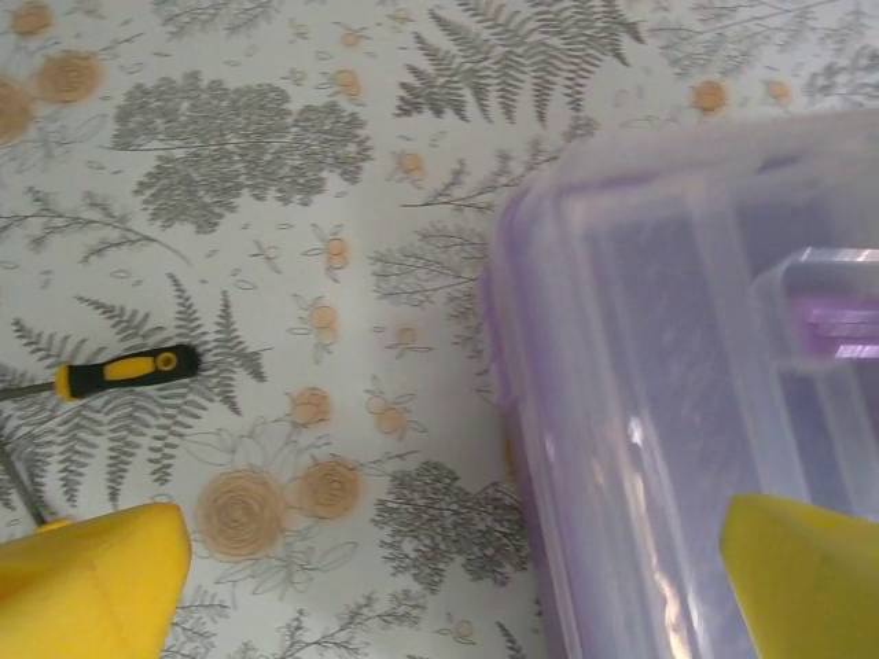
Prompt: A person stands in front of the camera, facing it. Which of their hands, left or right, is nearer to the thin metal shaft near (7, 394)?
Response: right

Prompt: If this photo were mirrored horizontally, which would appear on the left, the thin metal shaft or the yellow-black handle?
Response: the yellow-black handle

